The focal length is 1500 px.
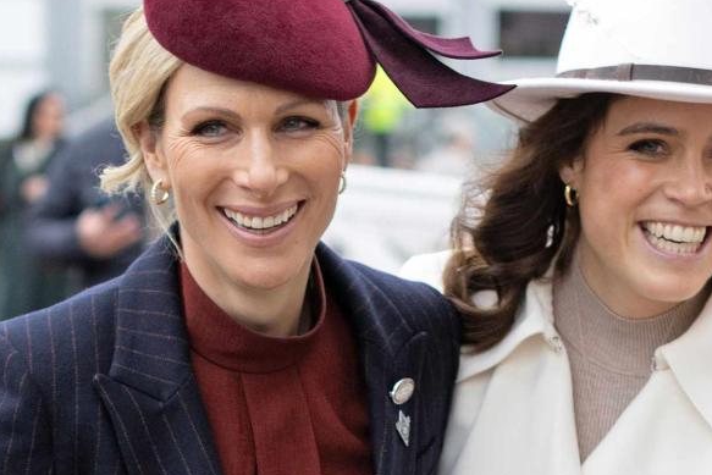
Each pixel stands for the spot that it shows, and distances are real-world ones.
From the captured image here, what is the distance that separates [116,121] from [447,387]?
2.35 ft

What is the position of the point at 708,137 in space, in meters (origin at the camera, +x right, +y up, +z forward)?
(0.55, 0.16, 2.32)

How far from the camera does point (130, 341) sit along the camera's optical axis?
7.01 feet

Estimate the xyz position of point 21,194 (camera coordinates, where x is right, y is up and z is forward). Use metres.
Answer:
(-1.96, 0.25, 8.92)

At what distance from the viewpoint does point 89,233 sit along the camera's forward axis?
5637mm

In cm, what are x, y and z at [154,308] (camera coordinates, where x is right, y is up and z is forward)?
(-29, -10, 219)

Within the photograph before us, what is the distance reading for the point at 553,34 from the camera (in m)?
14.1

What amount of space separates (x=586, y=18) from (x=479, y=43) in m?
11.3

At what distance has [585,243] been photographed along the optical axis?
8.53 feet

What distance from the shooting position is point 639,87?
7.42 ft

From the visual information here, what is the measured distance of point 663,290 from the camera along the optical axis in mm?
2328

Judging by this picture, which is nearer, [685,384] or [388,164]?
[685,384]

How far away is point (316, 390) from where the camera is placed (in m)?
2.27

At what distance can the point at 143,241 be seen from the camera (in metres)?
7.20

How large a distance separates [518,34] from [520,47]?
0.12m

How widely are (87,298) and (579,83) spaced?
82 cm

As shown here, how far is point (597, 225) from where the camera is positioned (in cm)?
241

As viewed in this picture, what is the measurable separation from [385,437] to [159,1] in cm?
73

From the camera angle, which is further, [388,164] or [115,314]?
[388,164]

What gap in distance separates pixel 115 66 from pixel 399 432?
70 cm

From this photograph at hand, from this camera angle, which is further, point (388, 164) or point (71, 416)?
point (388, 164)
